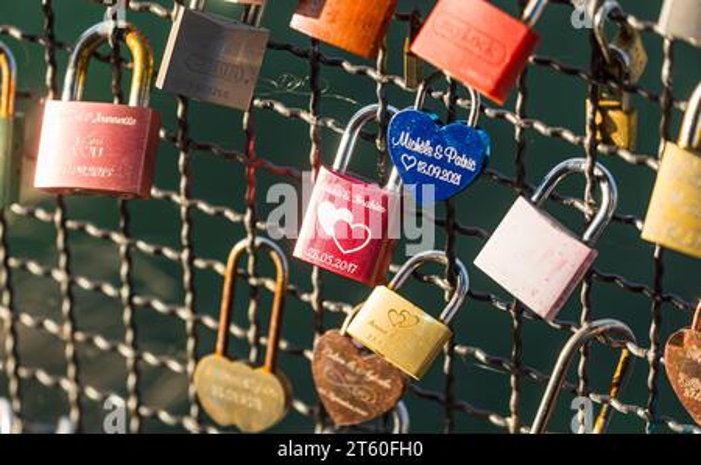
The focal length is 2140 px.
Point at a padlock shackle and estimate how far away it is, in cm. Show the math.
Location: (276, 298)
Edges: (259, 237), (264, 370)
Apparent size = sqrt((264 - 259)^2 + (370 - 237)^2) = 133 px
Physical size: about 5.4 cm
Distance from the camera = focal length * physical size / apparent size = 2140 * 5.4 / 133 = 86.9 cm
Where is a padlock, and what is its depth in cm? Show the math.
Location: (236, 376)
Edges: (239, 428), (259, 237)
Apparent size = sqrt((259 - 239)^2 + (428 - 237)^2) = 192 px
Physical size: about 7.9 cm
Distance from the camera = focal length * physical size / apparent size = 2140 * 7.9 / 192 = 88.1 cm
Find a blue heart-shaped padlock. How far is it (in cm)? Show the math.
Location: (436, 155)
Edges: (388, 136), (482, 170)
Apparent size = sqrt((482 - 388)^2 + (170 - 136)^2) = 100 px
Physical size: about 3.9 cm
Distance from the camera = focal length * physical size / apparent size = 2140 * 3.9 / 100 = 83.5 cm
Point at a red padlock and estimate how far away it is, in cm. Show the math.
Location: (351, 216)
Edges: (346, 276), (360, 110)
Apparent size = sqrt((360 - 346)^2 + (276 - 110)^2) = 167 px
Physical size: about 6.6 cm
Distance from the camera = focal length * physical size / apparent size = 2140 * 6.6 / 167 = 84.6 cm
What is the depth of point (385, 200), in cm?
83.8
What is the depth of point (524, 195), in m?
0.84
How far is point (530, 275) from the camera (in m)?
0.81
